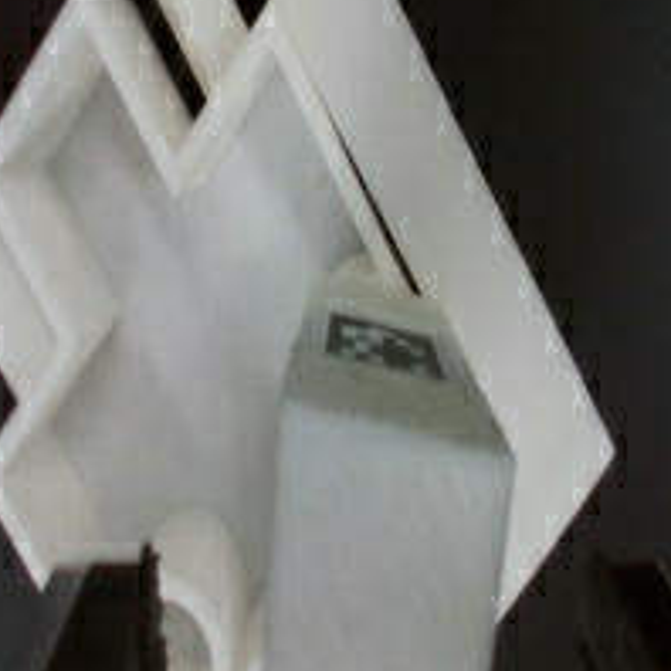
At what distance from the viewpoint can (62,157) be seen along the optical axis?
6.00 inches

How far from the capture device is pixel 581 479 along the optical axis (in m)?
0.130

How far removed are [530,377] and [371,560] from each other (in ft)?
0.240

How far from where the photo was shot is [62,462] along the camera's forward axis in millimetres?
161

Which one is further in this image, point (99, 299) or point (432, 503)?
point (99, 299)

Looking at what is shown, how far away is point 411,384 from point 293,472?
2.2cm

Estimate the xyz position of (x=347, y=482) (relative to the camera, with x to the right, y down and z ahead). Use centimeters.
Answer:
(0.1, 1.0, 6.7)

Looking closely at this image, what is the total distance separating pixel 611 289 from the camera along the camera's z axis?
0.507ft

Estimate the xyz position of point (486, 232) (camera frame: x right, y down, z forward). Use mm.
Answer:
(35, -14, 124)

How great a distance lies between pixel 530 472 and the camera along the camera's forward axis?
0.130 m

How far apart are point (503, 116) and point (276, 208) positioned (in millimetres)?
65

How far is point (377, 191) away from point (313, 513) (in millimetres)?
66

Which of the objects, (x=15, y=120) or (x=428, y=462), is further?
(x=15, y=120)

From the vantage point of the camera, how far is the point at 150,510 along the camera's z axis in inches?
6.48

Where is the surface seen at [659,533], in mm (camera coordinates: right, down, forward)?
(98, 34, 163)

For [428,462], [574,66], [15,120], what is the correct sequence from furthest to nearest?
[574,66] → [15,120] → [428,462]

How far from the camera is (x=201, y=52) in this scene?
134 mm

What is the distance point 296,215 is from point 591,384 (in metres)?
0.091

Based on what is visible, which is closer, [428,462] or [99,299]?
[428,462]

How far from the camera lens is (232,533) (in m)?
0.165

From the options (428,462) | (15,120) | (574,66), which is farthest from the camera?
(574,66)

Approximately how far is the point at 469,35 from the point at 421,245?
4.4 cm

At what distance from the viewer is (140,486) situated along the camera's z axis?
0.537 feet
